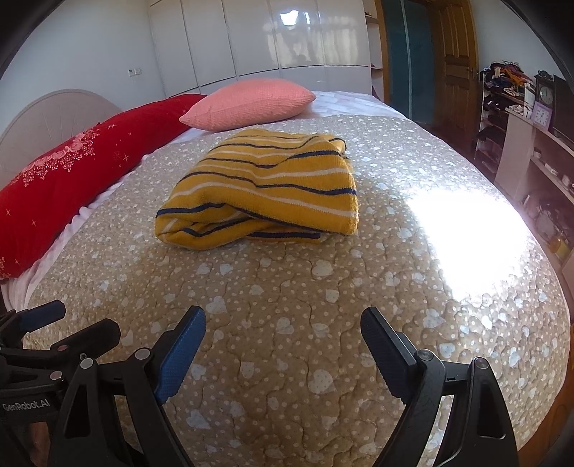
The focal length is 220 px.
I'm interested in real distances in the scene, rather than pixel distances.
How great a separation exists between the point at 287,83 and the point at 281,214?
57.1 cm

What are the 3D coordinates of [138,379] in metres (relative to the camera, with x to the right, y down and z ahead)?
(-0.050, 0.045, 0.053)

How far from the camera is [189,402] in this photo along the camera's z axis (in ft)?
0.39

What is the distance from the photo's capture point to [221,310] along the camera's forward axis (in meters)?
0.17

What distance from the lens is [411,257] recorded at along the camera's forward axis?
0.584ft

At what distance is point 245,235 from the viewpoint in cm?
21.5

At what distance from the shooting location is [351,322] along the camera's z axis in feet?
0.49

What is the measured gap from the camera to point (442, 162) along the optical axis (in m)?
0.30

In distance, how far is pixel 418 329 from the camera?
0.13 m

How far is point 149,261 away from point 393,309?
0.843 ft

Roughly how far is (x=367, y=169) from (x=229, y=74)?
216.3 cm

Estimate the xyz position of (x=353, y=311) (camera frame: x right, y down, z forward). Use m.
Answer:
(0.053, 0.048, 0.154)

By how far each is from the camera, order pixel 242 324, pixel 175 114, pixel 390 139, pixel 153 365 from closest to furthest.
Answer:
1. pixel 153 365
2. pixel 242 324
3. pixel 390 139
4. pixel 175 114

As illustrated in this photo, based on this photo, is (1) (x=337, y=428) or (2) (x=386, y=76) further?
(2) (x=386, y=76)

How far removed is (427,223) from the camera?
0.20m

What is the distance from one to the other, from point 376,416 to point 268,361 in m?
0.08

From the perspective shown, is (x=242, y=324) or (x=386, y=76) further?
(x=386, y=76)
